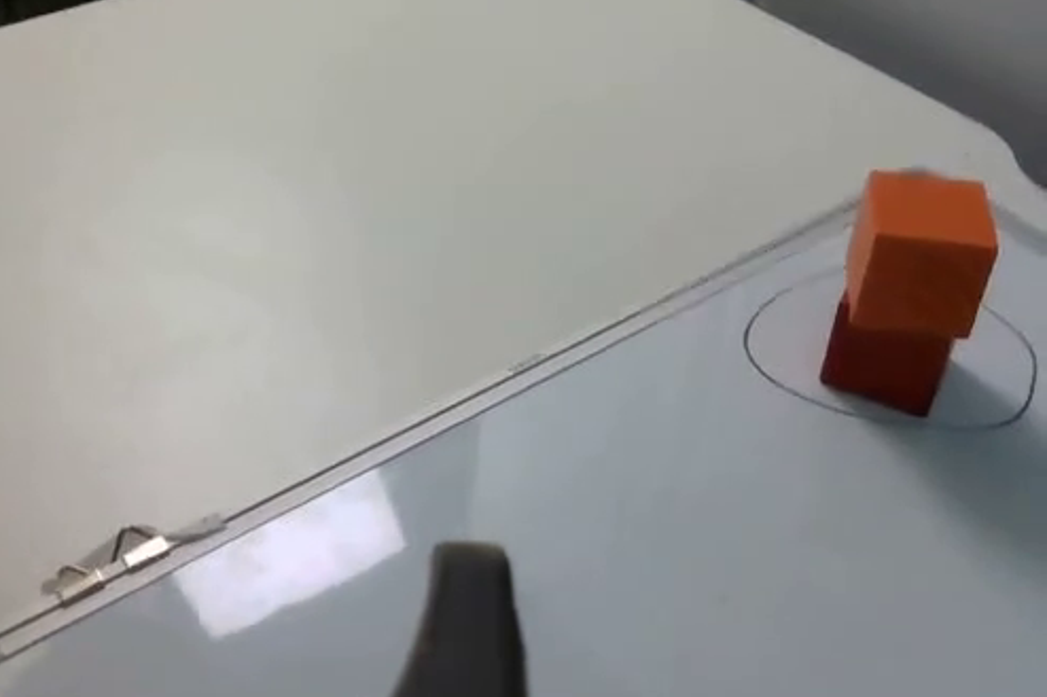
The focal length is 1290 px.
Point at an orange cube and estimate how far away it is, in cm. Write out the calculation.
Pixel: (923, 246)
Endpoints: (914, 332), (930, 176)
Apparent size = sqrt((930 - 914)**2 + (332 - 176)**2) = 157 px
Physical size ~ 7.0 cm
Depth = focal length * physical size / apparent size = 1290 * 7.0 / 157 = 57.5 cm
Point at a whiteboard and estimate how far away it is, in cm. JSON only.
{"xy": [772, 568], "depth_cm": 53.6}
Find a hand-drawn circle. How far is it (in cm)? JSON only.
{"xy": [988, 388], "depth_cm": 61.8}
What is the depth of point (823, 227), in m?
0.721
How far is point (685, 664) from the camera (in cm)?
50.2
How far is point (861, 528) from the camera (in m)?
0.553
